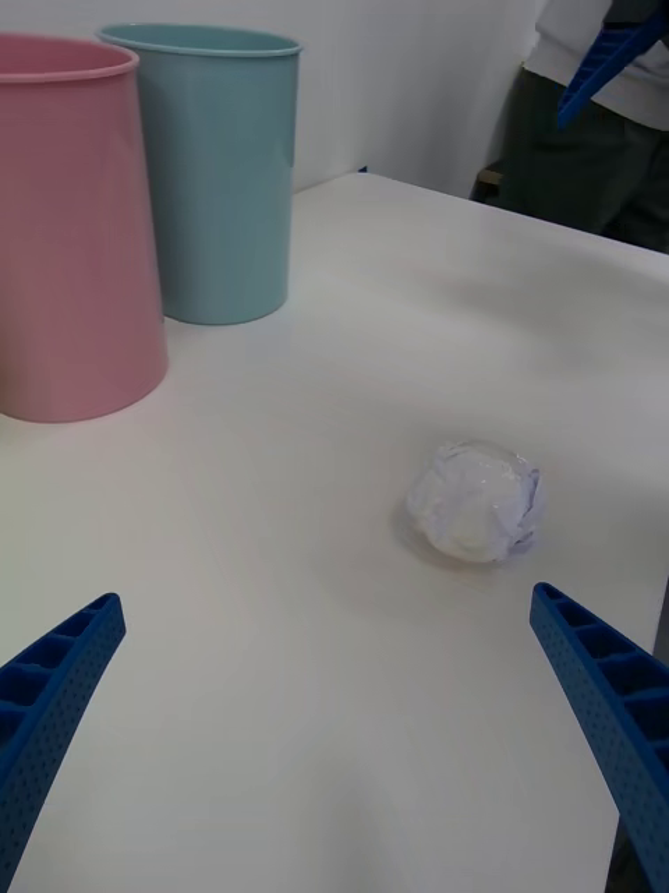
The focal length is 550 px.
- the trash width (real): 7.2 centimeters
- range to the trash: 30.7 centimeters
